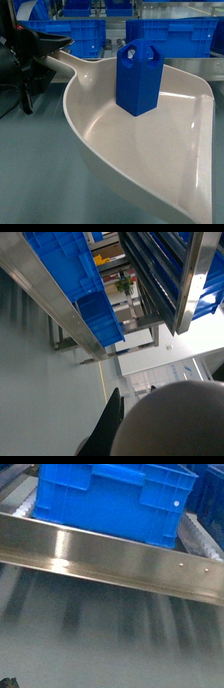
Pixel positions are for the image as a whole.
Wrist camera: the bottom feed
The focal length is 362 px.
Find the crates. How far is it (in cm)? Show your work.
Pixel: (116, 484)
Endpoints: (40, 466), (186, 499)
Apparent size = sqrt((186 - 40)^2 + (499 - 466)^2) = 150 px
Real size ≈ 29.3 cm
Distance from the camera = focal length * real size / apparent size = 362 * 29.3 / 150 = 70.7 cm
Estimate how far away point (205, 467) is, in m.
1.129
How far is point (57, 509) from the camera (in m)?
0.730
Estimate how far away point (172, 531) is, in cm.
76.8
